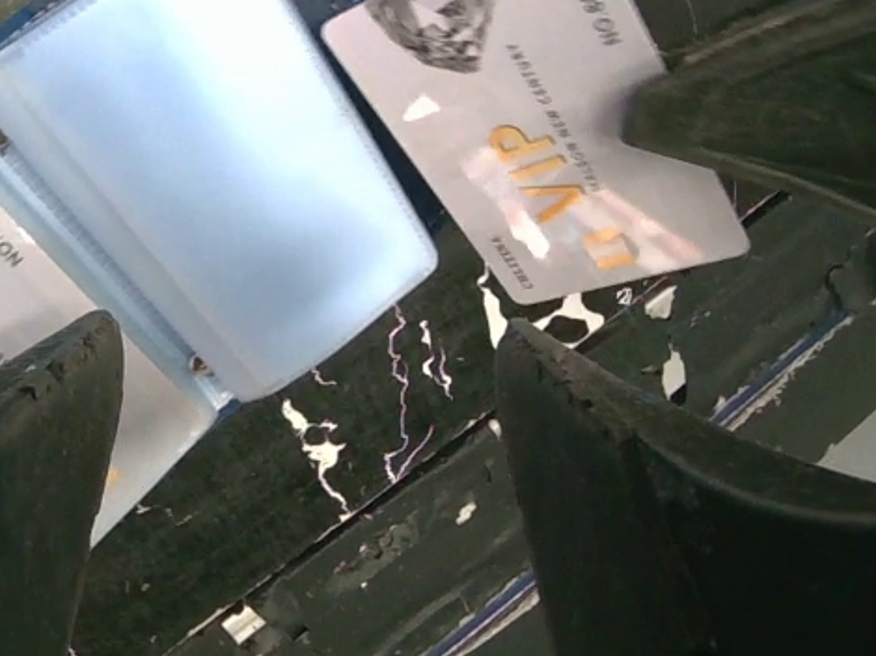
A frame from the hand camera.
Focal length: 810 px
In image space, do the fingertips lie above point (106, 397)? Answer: Yes.
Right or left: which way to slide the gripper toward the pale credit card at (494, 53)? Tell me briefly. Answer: The pale credit card at (494, 53)? right.
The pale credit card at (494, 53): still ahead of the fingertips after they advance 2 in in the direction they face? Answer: no
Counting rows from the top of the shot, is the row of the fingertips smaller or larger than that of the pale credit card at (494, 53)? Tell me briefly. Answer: The row number is larger for the fingertips.
